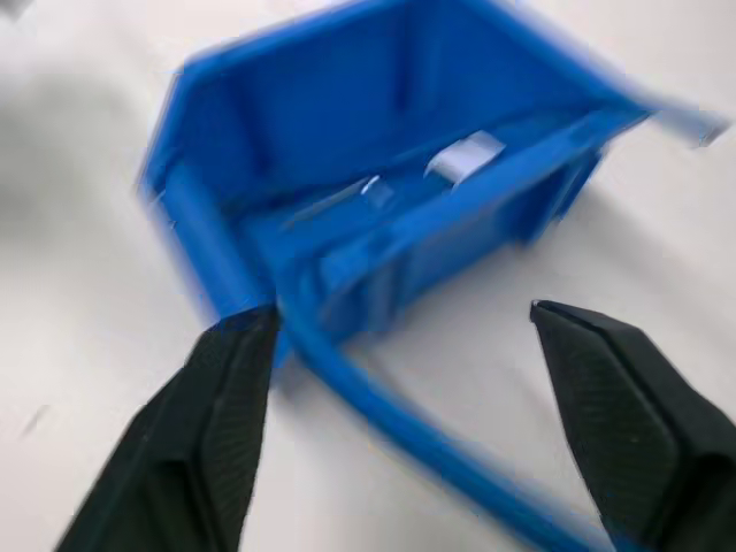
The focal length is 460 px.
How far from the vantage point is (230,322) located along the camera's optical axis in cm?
8.6

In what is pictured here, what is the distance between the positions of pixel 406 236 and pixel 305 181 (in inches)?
4.82

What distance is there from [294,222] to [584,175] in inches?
5.33

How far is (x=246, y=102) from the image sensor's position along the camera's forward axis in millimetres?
200

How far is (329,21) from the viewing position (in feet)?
0.645

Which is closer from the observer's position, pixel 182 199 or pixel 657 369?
pixel 657 369

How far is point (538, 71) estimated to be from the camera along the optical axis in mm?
186

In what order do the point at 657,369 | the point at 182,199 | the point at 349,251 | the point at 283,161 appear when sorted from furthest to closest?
the point at 283,161 → the point at 182,199 → the point at 349,251 → the point at 657,369

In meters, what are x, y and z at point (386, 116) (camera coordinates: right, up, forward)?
(0.013, 0.087, 0.246)

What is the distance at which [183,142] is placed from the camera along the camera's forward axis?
193 millimetres

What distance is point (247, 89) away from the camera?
7.71 inches

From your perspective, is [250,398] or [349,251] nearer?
[250,398]

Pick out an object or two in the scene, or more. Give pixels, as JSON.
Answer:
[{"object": "cable", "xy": [391, 413]}]

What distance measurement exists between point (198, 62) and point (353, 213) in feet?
0.317

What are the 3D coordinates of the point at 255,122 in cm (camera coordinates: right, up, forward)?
(-4.9, 7.1, 21.0)

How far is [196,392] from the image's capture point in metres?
0.065

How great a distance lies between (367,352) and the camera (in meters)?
0.192

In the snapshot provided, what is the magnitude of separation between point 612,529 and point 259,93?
7.75 inches
